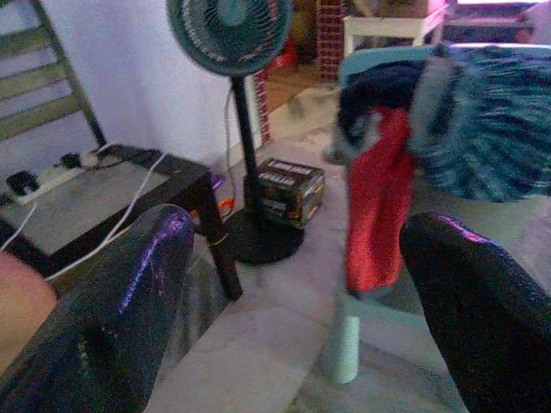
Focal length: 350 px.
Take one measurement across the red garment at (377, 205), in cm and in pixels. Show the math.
Actual size ≈ 24.8 cm
Opposite edges: (367, 289), (389, 108)
Size in the image = √((389 − 367)² + (289 − 108)²) = 182 px
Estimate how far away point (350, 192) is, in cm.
44.0
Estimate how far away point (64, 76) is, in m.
0.848
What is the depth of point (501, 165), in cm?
32.8
